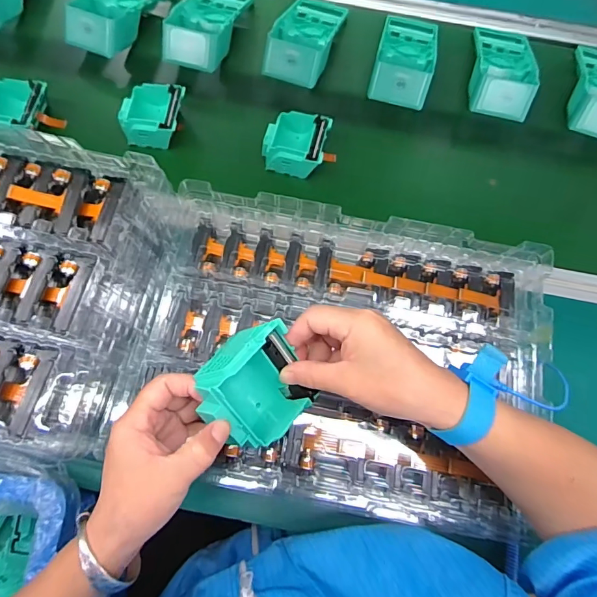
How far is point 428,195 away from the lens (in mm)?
671

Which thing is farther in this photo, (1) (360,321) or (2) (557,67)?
(2) (557,67)

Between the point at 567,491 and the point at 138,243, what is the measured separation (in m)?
0.391

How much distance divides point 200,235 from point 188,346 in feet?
0.391

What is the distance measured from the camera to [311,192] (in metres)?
0.569

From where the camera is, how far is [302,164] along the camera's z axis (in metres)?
0.527

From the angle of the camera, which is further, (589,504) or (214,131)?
(214,131)

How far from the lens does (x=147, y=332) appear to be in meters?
0.396

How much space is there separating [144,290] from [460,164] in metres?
0.505

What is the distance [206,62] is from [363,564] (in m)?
0.610

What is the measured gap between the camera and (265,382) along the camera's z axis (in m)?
0.332

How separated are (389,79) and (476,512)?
528 mm

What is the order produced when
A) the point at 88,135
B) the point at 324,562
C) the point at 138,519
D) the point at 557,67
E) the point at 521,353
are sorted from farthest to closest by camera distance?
the point at 557,67, the point at 88,135, the point at 521,353, the point at 324,562, the point at 138,519

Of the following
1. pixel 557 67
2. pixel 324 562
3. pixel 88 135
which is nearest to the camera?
pixel 324 562

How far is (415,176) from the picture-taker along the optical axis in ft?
2.181

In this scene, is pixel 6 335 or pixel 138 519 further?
pixel 6 335

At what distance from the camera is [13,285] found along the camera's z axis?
1.167ft

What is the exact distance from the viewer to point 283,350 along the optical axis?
31.3 centimetres

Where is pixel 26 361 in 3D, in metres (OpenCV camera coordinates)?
(-0.213, 0.050, 0.326)

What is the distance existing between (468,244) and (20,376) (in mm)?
430

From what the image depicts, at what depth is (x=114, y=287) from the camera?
0.371m

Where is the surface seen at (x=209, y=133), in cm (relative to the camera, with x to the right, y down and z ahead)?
(-12.2, -22.6, 57.0)

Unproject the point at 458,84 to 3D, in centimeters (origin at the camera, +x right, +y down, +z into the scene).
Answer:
(24.1, -32.3, 63.0)
